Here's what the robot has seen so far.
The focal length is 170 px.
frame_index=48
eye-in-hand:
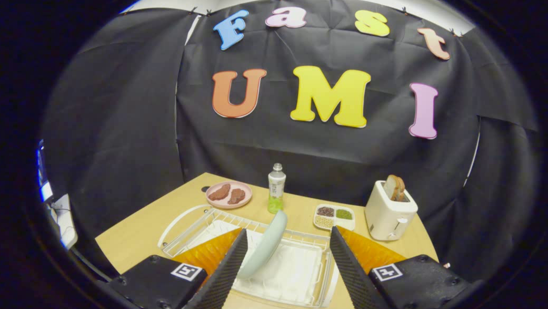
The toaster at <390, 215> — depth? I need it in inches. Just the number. 15.5
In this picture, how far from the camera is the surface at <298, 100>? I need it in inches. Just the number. 29.2
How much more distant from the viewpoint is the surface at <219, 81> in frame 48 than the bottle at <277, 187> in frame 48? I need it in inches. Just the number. 8.5
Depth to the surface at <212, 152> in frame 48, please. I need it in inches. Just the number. 36.4
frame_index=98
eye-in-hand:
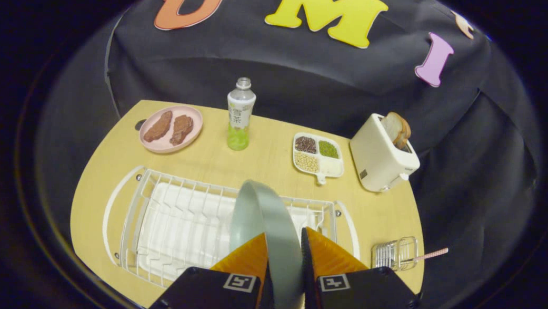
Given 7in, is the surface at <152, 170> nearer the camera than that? No.
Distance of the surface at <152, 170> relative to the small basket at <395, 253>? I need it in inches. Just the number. 24.8
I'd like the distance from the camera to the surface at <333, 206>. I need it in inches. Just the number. 12.4
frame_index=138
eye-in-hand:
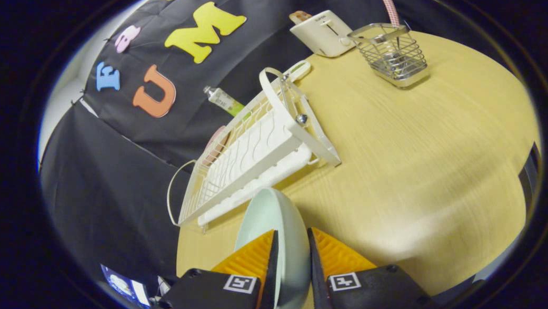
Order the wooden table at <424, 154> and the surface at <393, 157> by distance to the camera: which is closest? wooden table at <424, 154>
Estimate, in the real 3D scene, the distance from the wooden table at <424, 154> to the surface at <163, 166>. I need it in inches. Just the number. 47.2
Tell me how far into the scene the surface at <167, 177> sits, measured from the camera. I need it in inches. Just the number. 36.1
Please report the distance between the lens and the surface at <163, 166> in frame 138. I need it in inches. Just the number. 36.7
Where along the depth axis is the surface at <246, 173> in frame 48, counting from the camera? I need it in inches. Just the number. 36.0
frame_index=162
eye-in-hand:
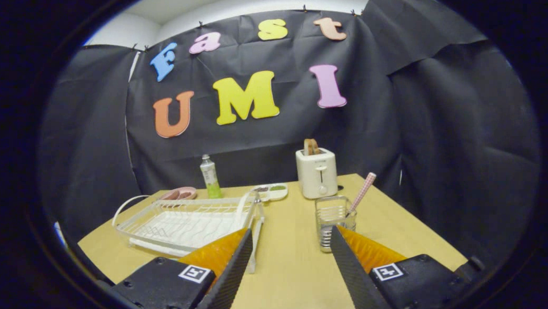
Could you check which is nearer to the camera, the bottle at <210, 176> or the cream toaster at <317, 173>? cream toaster
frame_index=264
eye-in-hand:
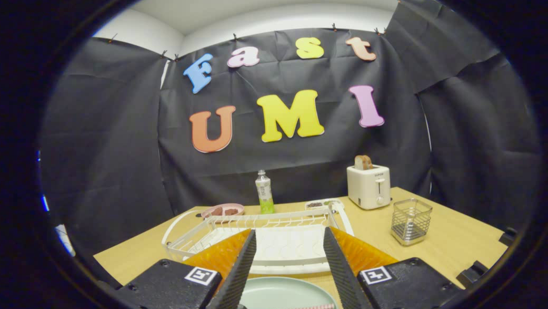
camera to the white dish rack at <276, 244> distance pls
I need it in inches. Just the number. 15.0
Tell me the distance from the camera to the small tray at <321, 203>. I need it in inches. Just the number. 26.6
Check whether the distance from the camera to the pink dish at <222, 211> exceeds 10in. Yes.
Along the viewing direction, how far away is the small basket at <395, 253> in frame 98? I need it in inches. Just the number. 10.7
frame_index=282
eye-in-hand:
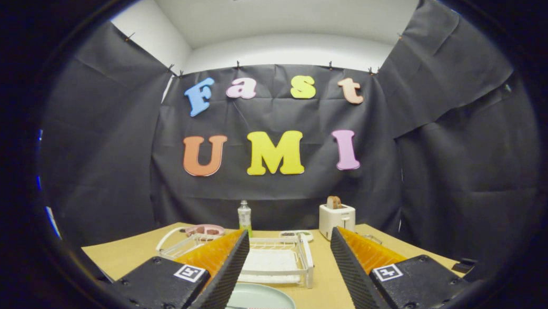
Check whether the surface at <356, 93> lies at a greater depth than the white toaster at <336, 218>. Yes.
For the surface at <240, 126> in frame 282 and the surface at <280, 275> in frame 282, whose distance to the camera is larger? surface at <240, 126> in frame 282
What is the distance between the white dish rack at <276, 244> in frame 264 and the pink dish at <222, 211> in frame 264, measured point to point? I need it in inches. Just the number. 16.3
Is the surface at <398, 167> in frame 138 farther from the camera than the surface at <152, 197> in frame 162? No.
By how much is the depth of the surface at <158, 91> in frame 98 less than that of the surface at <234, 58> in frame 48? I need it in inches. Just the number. 8.2
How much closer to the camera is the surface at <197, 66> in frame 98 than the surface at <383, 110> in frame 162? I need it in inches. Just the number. 12.0
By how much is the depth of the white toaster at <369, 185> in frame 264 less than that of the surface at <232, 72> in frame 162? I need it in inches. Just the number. 13.0
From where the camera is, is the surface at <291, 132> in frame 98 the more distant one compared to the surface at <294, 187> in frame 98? Yes.
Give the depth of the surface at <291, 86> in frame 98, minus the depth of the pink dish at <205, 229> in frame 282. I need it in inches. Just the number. -7.0
